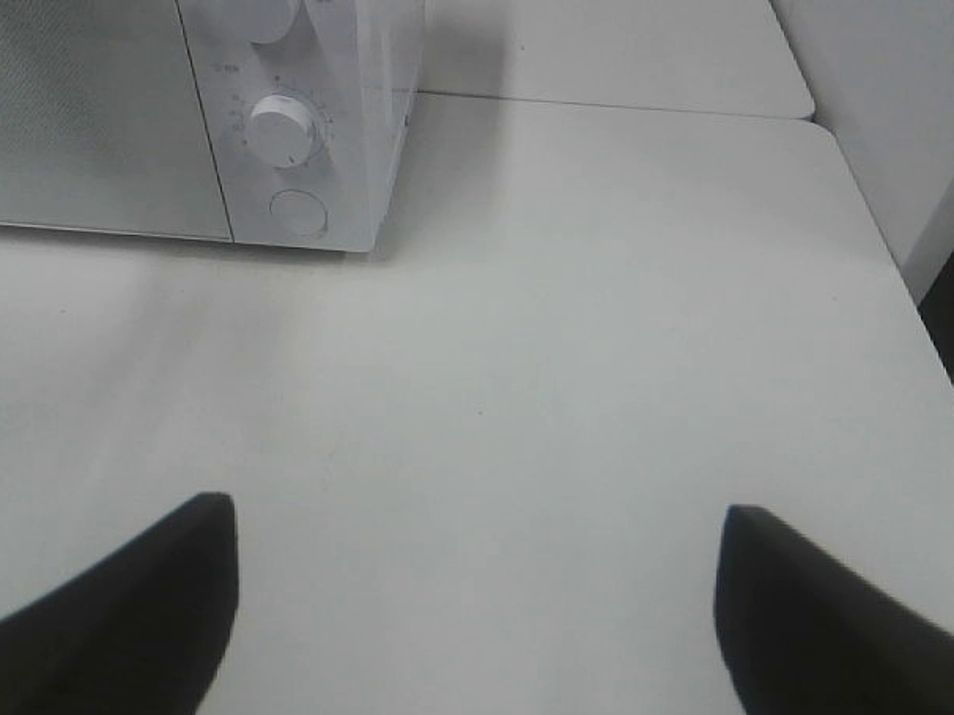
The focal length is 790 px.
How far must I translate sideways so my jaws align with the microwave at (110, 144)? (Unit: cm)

left by 21.5cm

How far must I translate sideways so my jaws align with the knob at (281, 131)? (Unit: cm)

left by 10.8cm

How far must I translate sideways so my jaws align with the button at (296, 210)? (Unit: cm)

left by 11.2cm

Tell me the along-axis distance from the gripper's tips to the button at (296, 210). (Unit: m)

0.396m

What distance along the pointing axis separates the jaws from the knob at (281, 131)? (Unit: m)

0.355m

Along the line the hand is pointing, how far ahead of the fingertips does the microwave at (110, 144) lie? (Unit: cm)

38.5cm

